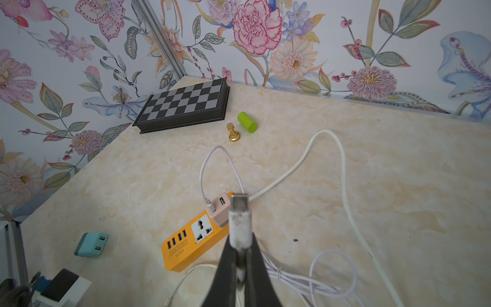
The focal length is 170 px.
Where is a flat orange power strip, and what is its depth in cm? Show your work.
Position in the image: (191, 241)
Endpoints: (180, 228), (201, 254)
Apparent size = sqrt((201 - 180)**2 + (254 - 228)**2) = 33 px
True size ~ 5.6 cm
Distance from the camera = focal length * true size / apparent size = 170 * 5.6 / 33 = 28.8 cm
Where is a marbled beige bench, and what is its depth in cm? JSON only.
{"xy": [399, 199], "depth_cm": 27.5}
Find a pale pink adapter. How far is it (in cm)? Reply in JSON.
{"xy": [222, 209], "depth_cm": 26.7}
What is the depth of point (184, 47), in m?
0.682
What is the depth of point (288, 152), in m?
0.384
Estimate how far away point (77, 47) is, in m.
0.530
